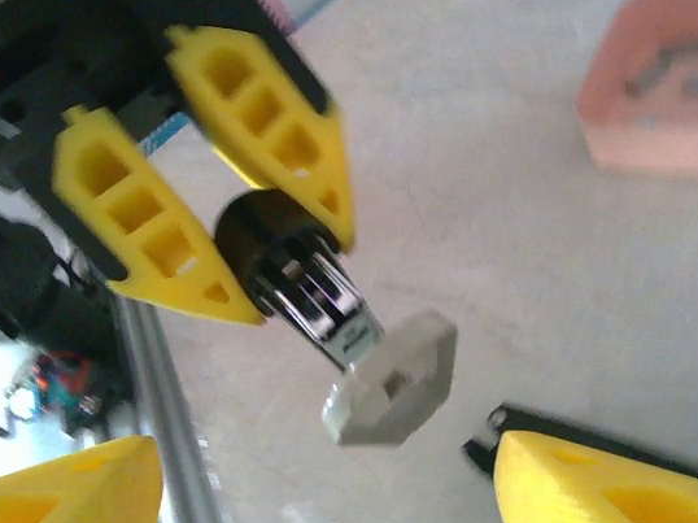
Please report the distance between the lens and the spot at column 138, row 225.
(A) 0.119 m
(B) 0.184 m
(A)
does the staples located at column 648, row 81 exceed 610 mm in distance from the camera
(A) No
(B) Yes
(A)
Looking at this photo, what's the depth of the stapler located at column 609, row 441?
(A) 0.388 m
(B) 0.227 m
(B)
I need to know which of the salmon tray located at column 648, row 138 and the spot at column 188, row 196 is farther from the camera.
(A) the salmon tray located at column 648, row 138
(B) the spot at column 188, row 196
(B)
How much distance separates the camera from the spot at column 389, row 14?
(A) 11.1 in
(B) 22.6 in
(B)
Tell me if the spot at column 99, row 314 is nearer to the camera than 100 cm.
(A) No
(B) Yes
(B)
